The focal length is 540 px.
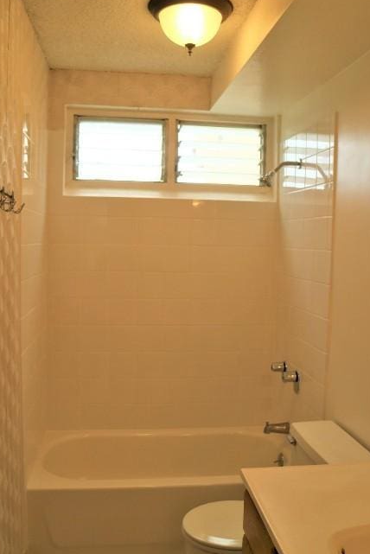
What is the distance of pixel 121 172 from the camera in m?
3.32

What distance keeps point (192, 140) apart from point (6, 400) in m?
2.00

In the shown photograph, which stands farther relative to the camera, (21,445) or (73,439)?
(73,439)

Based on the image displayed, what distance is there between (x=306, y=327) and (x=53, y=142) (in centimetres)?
177

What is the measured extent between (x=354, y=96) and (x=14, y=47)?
4.52ft

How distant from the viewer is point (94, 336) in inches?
127

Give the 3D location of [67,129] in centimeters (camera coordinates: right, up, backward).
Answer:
(-71, 89, -327)

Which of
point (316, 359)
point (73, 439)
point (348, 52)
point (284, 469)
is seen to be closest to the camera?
point (284, 469)

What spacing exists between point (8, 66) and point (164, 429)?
2.20m

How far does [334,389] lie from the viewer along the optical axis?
2350mm

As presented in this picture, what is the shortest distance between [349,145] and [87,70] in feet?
5.43

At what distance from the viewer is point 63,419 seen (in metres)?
3.24

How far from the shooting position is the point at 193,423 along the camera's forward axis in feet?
10.9

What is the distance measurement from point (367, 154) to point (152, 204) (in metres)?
1.45

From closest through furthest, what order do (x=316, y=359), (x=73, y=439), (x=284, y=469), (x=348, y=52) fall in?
(x=284, y=469)
(x=348, y=52)
(x=316, y=359)
(x=73, y=439)

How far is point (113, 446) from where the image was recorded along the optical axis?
320 cm

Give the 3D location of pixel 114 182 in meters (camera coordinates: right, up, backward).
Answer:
(-0.43, 0.57, -3.30)

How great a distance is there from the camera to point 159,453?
10.6ft

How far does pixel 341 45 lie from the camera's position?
205cm

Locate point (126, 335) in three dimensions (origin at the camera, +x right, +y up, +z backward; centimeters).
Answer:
(-35, -35, -324)

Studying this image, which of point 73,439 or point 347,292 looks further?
point 73,439

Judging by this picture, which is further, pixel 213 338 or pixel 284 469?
pixel 213 338

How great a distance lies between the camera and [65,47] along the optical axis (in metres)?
2.76
